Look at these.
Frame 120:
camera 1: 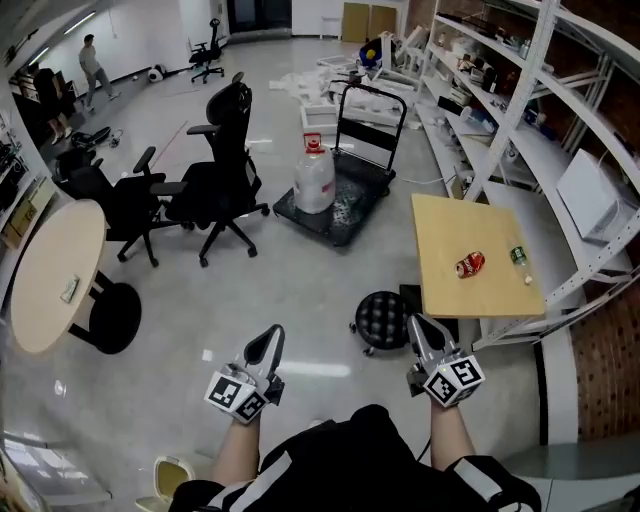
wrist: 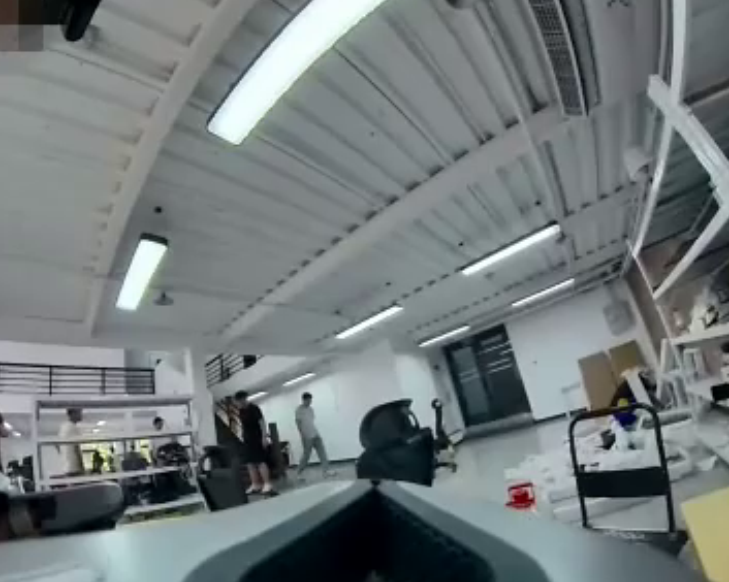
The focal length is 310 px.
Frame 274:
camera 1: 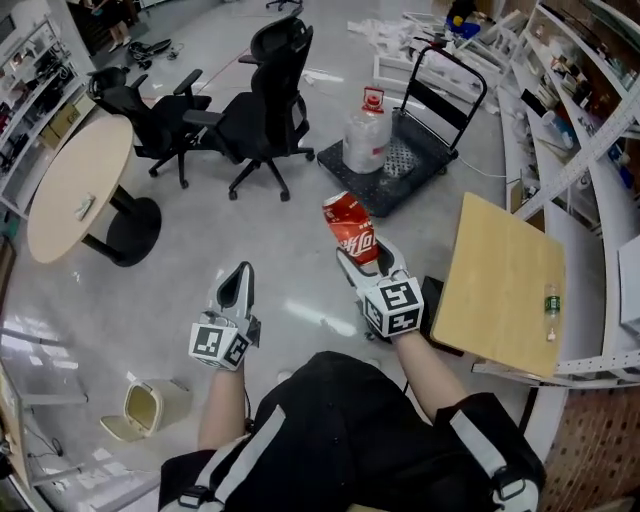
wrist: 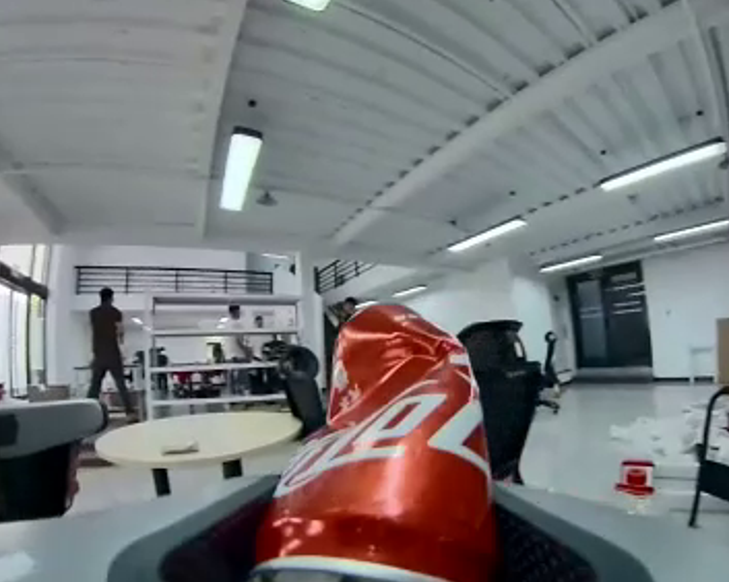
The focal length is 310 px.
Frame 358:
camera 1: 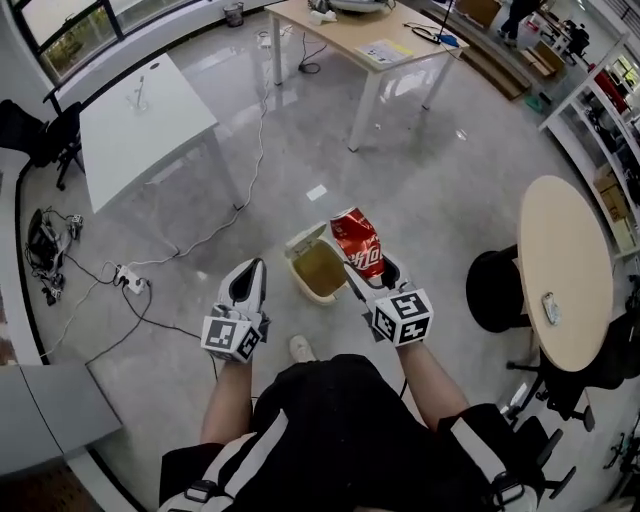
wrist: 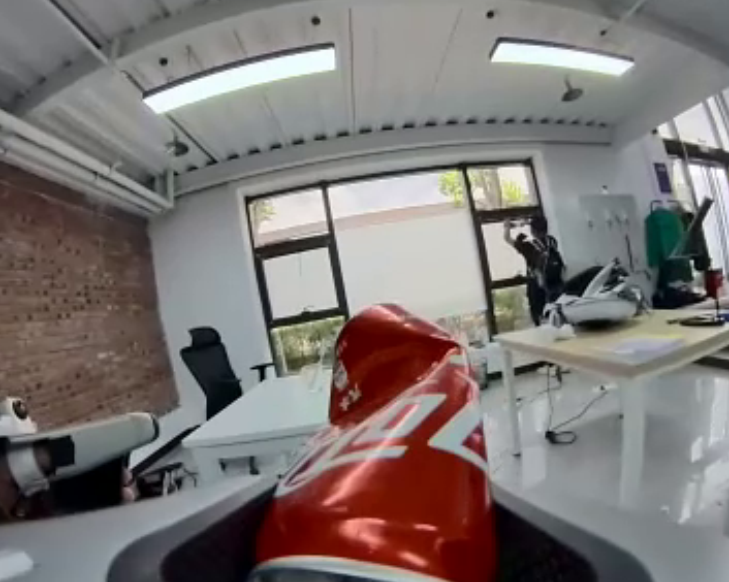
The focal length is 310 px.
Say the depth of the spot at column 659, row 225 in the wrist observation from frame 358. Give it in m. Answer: 3.04
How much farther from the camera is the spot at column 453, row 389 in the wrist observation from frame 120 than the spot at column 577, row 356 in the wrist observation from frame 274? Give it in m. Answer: 1.05
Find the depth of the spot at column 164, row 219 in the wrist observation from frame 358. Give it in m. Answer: 3.28
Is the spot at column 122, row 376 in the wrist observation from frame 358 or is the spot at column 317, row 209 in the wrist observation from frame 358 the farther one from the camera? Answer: spot at column 317, row 209 in the wrist observation from frame 358
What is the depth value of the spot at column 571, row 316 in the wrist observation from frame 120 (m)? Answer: 5.35
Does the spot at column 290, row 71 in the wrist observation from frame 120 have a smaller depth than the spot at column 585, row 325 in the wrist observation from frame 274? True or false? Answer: true
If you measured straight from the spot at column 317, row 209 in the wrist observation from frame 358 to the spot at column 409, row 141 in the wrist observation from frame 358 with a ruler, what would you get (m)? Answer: 1.27
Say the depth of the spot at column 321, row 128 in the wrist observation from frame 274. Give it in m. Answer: 2.45
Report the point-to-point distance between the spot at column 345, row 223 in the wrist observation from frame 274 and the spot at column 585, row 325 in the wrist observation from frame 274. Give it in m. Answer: 4.59
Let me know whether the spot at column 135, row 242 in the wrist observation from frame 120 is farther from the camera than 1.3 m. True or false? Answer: true
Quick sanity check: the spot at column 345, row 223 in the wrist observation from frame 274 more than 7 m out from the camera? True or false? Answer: false
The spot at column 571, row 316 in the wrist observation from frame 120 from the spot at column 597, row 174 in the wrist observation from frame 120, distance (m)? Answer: 3.42
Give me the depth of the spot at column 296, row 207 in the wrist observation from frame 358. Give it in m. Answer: 3.56
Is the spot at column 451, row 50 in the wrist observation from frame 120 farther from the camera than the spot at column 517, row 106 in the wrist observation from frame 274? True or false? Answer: false
